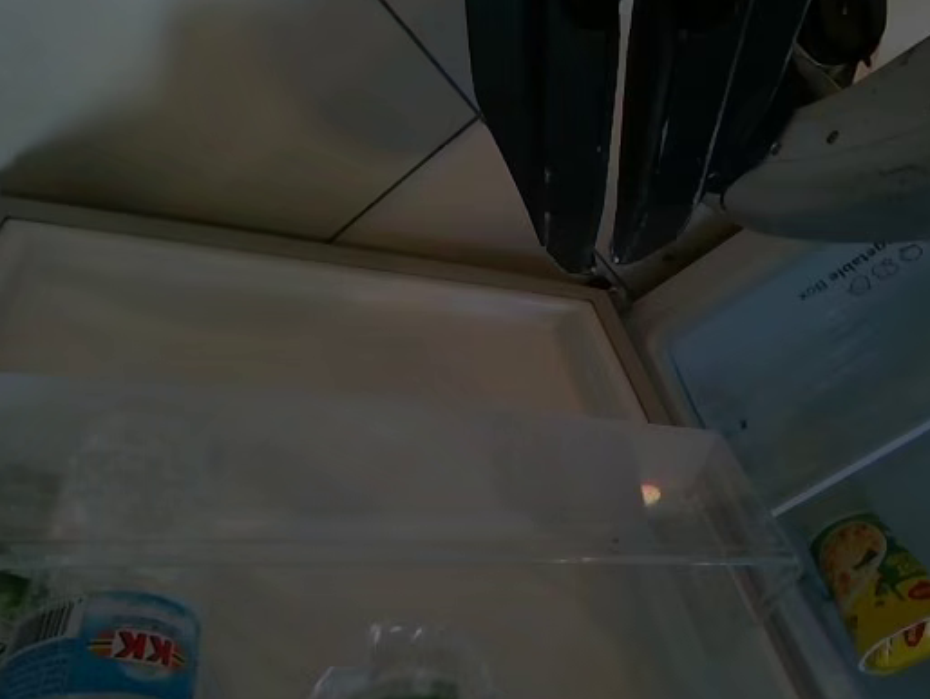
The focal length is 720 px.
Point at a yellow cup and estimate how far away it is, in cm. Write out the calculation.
Location: (883, 593)
Edge pixels: (838, 609), (927, 571)
Span in pixels = sqrt((927 - 838)^2 + (609 - 571)^2) = 97 px
Actual span: about 6.8 cm
Distance = focal length * actual span / span in pixels = 720 * 6.8 / 97 = 50.5 cm
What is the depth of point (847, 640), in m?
0.52
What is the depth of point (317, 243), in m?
0.67
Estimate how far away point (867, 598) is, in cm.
51.2
